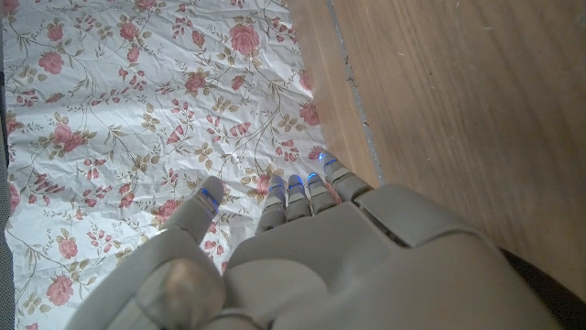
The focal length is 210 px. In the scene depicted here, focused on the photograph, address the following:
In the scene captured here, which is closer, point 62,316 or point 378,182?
point 378,182

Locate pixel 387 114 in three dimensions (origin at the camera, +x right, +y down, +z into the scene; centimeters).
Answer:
(10.1, -5.2, 20.9)

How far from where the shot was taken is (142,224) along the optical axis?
18.98 inches

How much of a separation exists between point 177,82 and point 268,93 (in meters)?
0.256

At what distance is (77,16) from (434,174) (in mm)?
943

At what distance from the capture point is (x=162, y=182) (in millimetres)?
508

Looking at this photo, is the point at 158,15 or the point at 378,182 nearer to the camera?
the point at 378,182

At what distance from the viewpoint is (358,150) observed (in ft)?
1.025

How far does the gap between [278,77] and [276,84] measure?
0.021 m

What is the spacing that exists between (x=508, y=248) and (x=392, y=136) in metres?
0.118

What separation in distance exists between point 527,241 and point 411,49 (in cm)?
13.1

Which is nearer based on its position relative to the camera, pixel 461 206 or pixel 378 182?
pixel 461 206

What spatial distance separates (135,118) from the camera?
21.53 inches

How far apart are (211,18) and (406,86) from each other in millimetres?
609

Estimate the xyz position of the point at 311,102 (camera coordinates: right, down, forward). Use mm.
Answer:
(63, -166, 549)

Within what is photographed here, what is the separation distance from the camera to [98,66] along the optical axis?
577mm

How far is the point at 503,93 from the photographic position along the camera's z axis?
0.102 m

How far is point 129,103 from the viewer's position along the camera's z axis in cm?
54.3

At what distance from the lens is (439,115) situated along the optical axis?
0.144 meters

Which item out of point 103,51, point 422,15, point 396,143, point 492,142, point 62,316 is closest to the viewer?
point 492,142

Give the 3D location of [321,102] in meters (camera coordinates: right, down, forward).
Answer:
(0.075, -0.140, 0.462)

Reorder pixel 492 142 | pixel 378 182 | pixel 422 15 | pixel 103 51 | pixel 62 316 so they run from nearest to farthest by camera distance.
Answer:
pixel 492 142, pixel 422 15, pixel 378 182, pixel 62 316, pixel 103 51

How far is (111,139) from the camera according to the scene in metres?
0.545
